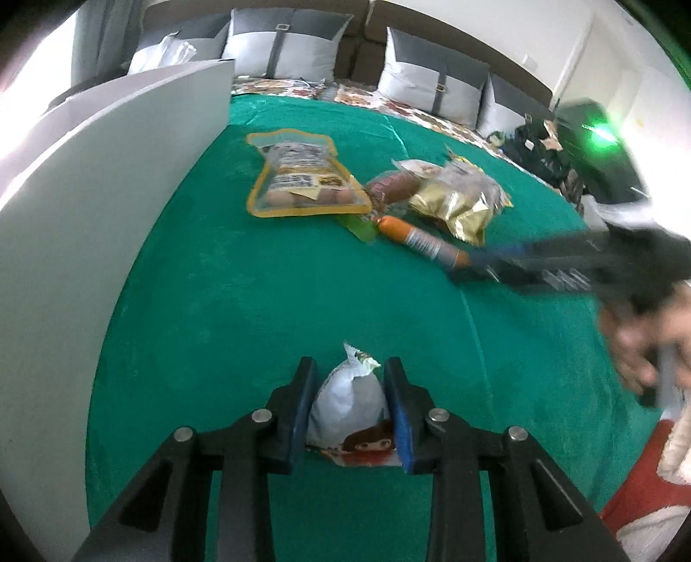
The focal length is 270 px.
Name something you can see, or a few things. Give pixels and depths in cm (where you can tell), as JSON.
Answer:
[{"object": "small white snack packet", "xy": [350, 411], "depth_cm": 8.9}, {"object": "orange sausage stick", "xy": [423, 242], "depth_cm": 19.3}, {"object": "gold-and-clear bag", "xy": [458, 199]}, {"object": "tall white panel", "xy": [87, 208]}, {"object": "yellow-rimmed pouch", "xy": [298, 182], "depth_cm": 18.9}, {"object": "green cloth", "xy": [268, 303], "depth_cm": 14.6}]

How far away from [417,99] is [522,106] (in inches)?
26.94

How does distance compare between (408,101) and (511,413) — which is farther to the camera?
(408,101)

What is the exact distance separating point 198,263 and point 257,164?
140 mm

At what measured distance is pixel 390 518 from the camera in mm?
92

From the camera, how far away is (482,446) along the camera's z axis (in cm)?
6.5

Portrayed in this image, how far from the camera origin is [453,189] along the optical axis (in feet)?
0.704

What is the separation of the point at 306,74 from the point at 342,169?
1.102 m

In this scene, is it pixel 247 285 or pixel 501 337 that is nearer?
pixel 247 285

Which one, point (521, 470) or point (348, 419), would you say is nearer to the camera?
point (521, 470)

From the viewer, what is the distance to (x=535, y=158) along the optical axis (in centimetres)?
99.2

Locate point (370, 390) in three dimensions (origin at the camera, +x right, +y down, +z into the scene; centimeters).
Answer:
(0.8, 3.5, 9.5)

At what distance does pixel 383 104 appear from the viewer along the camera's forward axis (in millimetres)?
859

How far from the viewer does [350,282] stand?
17.0 centimetres

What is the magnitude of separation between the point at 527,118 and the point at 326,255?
5.452 feet

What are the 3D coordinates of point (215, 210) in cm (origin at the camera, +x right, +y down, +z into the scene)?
(-10.3, -6.7, 18.0)

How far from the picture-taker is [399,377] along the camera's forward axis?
0.101 m

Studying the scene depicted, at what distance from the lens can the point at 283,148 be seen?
0.739 feet
